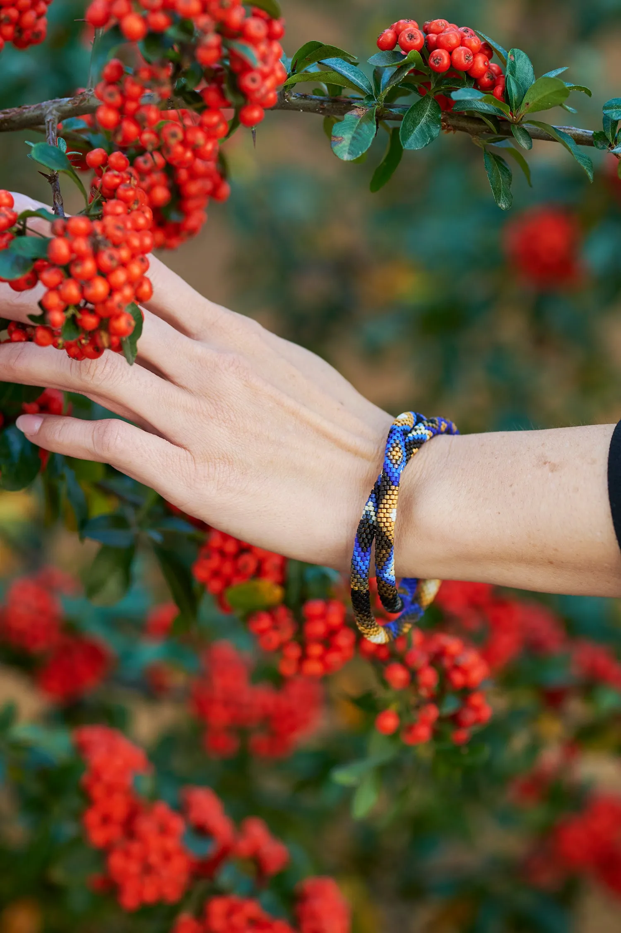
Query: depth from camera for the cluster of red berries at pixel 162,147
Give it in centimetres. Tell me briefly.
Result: 42.0 centimetres from the camera.
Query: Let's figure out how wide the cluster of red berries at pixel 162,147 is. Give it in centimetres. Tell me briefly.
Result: Something like 4.9 centimetres.
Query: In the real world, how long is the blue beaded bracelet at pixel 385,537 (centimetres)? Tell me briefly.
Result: Around 8.7 centimetres long.
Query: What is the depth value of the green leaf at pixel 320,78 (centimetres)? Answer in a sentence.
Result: That's 43.8 centimetres.
